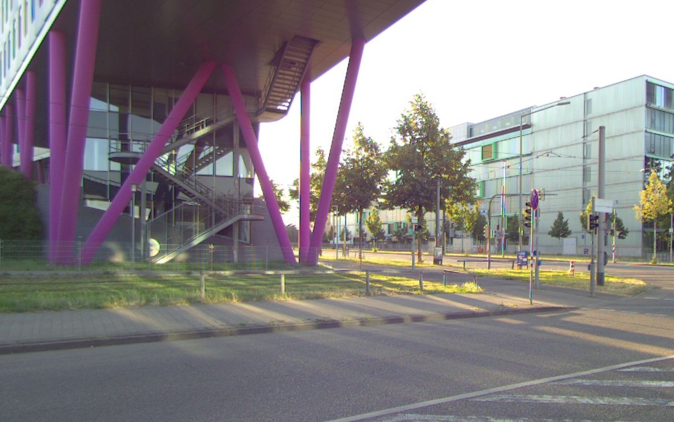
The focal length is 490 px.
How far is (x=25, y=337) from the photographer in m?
8.04

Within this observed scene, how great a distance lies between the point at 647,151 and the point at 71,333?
266 feet

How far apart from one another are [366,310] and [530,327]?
3.69 meters

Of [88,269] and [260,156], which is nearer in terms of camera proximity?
[88,269]

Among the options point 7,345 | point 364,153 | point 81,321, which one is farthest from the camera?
point 364,153

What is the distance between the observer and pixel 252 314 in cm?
1044

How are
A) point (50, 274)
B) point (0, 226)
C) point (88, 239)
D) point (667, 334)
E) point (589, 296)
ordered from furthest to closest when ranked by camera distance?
point (0, 226), point (88, 239), point (50, 274), point (589, 296), point (667, 334)

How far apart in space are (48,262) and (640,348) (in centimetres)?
2508

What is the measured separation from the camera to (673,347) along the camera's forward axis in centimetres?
702

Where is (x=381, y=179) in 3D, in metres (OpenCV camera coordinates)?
(4.60, -3.03, 49.30)

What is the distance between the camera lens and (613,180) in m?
73.6

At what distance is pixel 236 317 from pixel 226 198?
2754 cm

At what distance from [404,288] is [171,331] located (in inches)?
333

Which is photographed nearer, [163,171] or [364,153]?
[163,171]

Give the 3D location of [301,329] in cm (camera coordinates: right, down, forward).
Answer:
(-67, 219, 948)

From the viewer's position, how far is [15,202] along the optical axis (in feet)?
109

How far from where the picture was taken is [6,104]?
142 ft

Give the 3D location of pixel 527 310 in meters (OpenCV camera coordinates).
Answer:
(4.87, 2.45, 12.00)

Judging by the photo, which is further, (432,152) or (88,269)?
(432,152)

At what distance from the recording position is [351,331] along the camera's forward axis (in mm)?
8970

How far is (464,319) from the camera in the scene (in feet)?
34.4

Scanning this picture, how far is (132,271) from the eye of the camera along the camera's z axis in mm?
22182

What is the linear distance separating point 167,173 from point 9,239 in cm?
920
